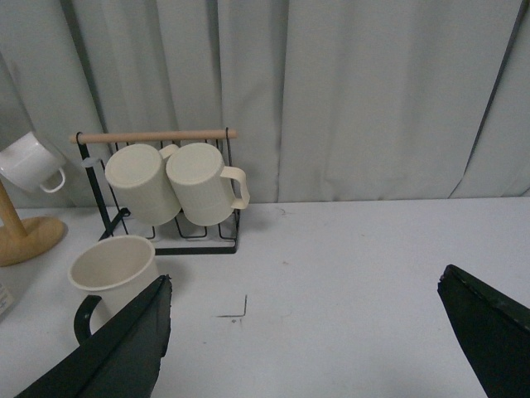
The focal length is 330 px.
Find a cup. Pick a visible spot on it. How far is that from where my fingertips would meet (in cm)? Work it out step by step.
Where the fingertips would meet: pixel (291, 277), depth ≈ 10.0 cm
Cup: pixel (199, 176), depth ≈ 41.4 cm
Ahead = object depth - fingertip depth = 41.4 - 10.0 = 31.4 cm
Right of the fingertips ≈ -9.0 cm
Down from the fingertips ≈ -5.6 cm
Total distance = sqrt(ahead^2 + right^2 + down^2) = sqrt(31.4^2 + (-9.0)^2 + (-5.6)^2) = 33.1 cm
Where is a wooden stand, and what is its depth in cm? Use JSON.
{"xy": [26, 238], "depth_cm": 53.4}
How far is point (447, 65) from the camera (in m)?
0.473
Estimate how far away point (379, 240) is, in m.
0.532
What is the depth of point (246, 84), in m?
0.489
